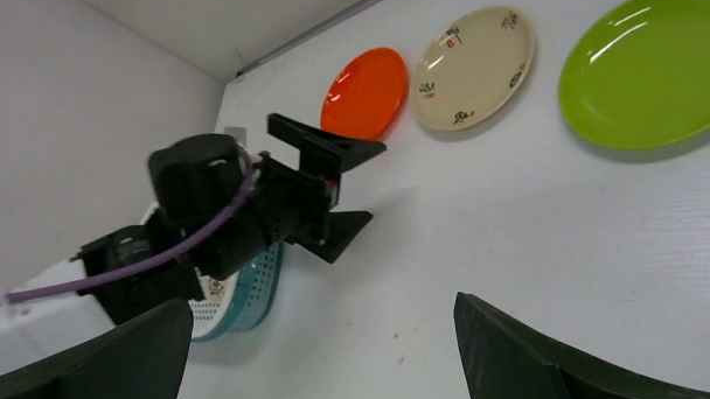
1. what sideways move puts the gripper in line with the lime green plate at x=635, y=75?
Something like 10.1 in right.
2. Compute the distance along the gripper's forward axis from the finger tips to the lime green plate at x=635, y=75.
Looks like 10.9 in.
